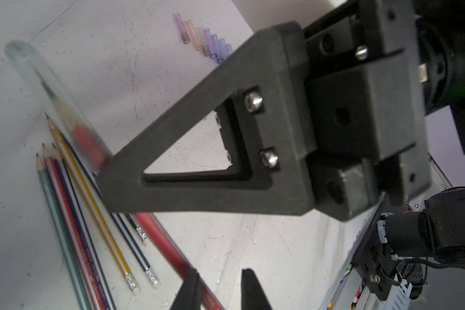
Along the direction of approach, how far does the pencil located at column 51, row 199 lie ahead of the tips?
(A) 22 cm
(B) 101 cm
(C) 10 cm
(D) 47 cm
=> C
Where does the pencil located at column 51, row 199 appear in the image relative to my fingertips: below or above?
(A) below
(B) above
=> B
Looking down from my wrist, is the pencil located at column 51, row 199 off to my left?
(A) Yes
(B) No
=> A
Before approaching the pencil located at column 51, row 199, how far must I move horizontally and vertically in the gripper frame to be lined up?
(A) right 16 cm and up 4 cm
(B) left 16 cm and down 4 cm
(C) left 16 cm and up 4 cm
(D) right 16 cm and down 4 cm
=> B
